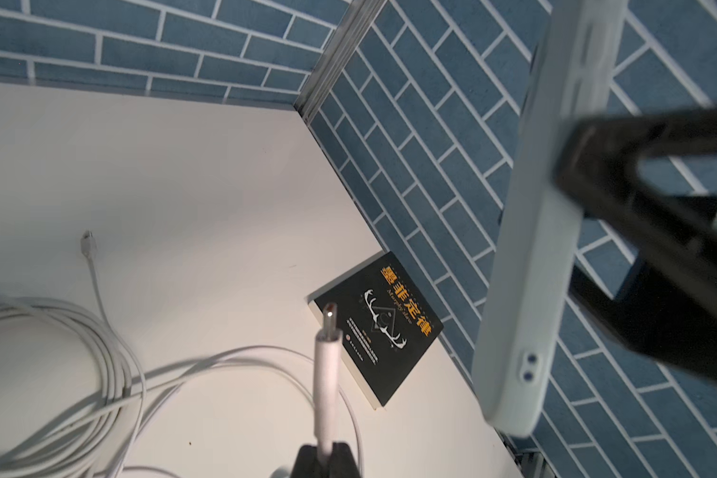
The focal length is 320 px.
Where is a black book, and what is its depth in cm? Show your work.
Position in the image: (389, 325)
Endpoints: (348, 273), (410, 370)
Size in pixels = sqrt((410 - 348)^2 + (370 - 273)^2) = 115 px
Physical size: about 14.9 cm
Distance = focal length * physical size / size in pixels = 320 * 14.9 / 115 = 41.5 cm
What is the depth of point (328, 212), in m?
0.504
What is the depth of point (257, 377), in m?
0.321
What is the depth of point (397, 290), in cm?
49.1
